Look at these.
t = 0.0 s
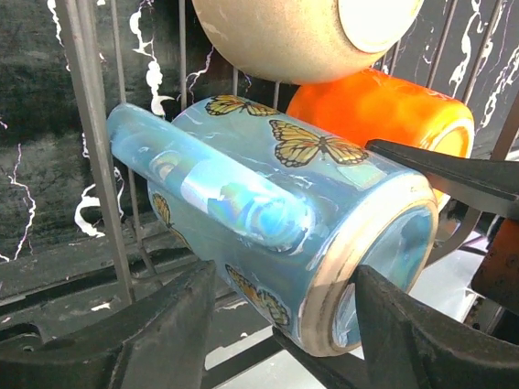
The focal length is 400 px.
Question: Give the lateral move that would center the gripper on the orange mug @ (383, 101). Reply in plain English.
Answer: Probably 48 millimetres right.

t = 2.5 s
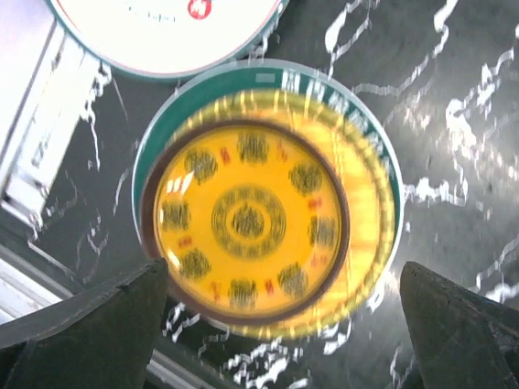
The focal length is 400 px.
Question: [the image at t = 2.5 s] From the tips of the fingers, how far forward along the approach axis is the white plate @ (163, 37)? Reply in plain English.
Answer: About 205 millimetres, forward only.

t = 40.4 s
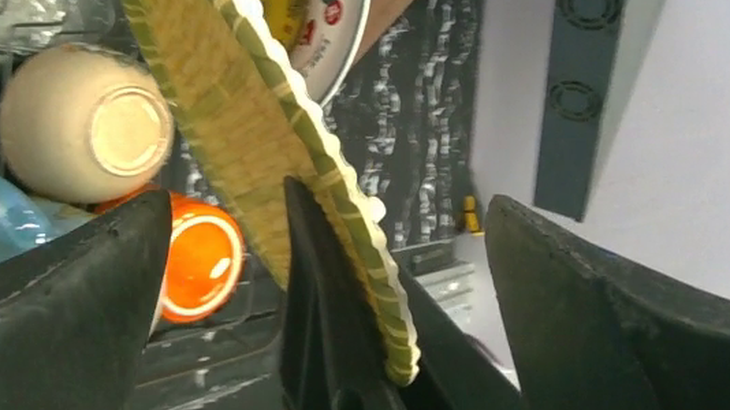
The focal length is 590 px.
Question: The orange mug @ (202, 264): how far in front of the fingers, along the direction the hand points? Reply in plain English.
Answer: 111 millimetres more.

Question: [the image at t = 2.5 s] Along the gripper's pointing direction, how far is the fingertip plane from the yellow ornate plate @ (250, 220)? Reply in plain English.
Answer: 105 millimetres more.

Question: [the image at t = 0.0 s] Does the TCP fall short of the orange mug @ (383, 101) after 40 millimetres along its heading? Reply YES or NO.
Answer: YES

